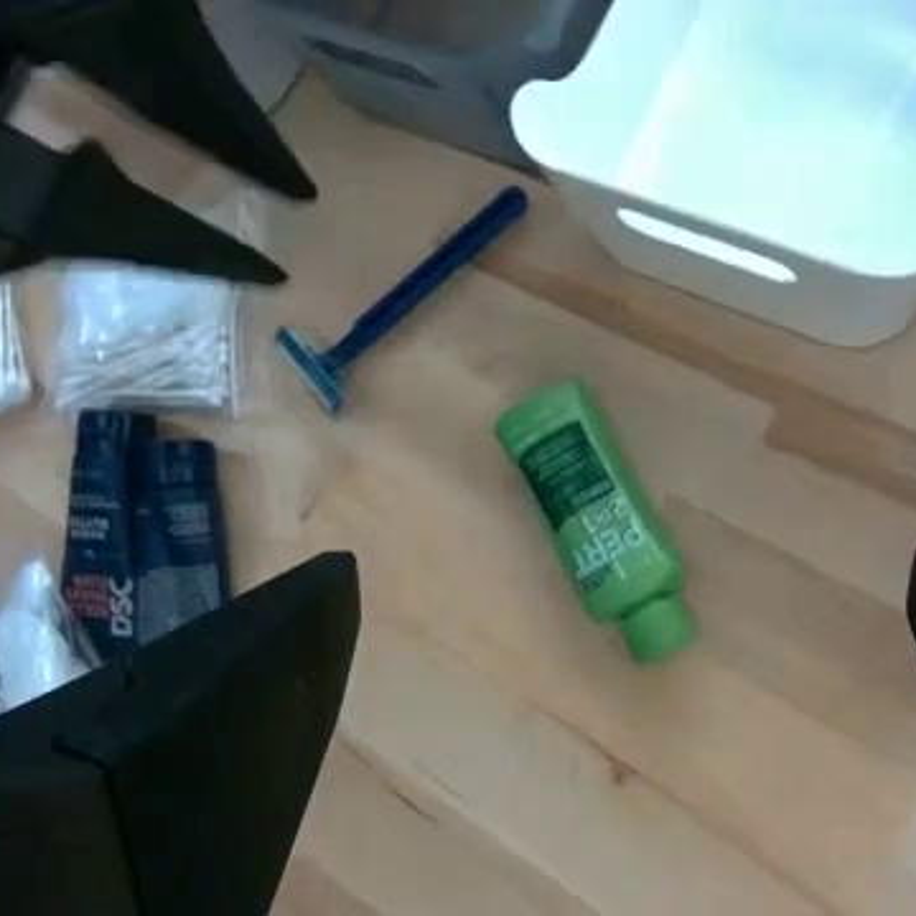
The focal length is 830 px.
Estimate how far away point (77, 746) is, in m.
0.059
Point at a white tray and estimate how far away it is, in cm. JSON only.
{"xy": [835, 128], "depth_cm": 30.8}
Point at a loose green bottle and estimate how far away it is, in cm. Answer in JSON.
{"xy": [594, 517], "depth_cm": 27.2}
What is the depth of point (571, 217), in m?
0.329
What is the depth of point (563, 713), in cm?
28.9
